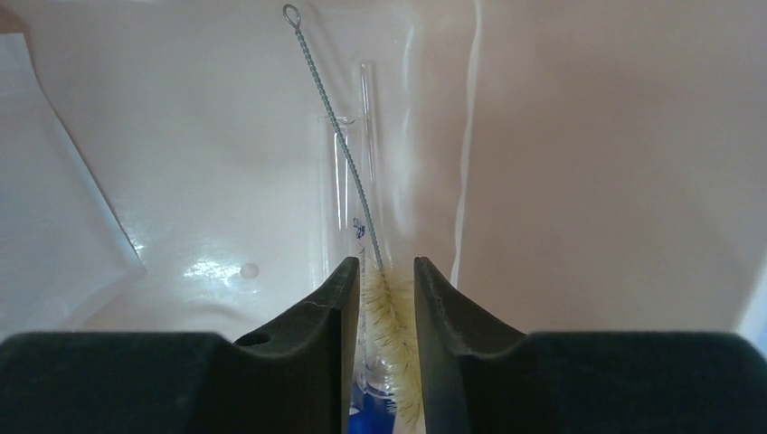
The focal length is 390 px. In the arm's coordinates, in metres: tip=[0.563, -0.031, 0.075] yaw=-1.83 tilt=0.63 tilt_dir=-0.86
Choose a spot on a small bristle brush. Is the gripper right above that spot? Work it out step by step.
Small bristle brush: at (387, 289)
Going straight down, the gripper lands at: (347, 218)
Error right in the picture ≈ 0.015 m
Error up in the picture ≈ -0.035 m
Picture right, in the arm's axes = (cos(yaw), sin(yaw)) = (cos(-1.83), sin(-1.83)) = (-0.256, -0.967)
Picture up, in the arm's axes = (-sin(yaw), cos(yaw)) = (0.967, -0.256)
Move = error right · picture right + error up · picture up = 0.015 · (-0.256, -0.967) + (-0.035) · (0.967, -0.256) = (-0.038, -0.006) m
Target = tip + move = (0.563, -0.031) + (-0.038, -0.006) = (0.525, -0.037) m
Length of the move = √((-0.038)² + (-0.006)²) = 0.038 m
Lined up (within 0.02 m)? 0.038 ≥ 0.02, so no
